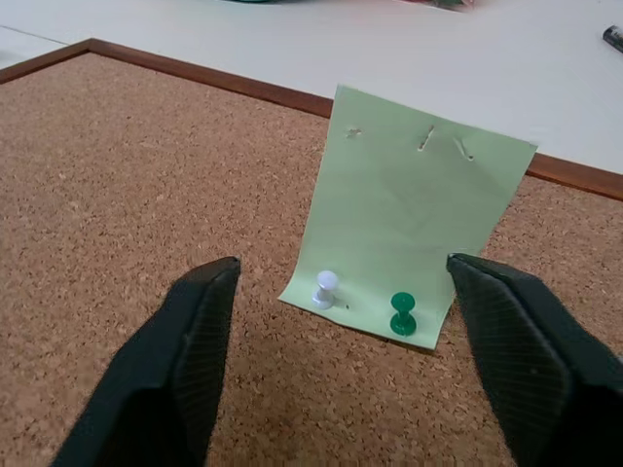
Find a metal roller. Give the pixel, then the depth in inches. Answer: There isn't a metal roller in this view.
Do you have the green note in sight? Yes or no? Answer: yes
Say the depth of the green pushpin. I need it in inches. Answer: Around 4.5 inches.
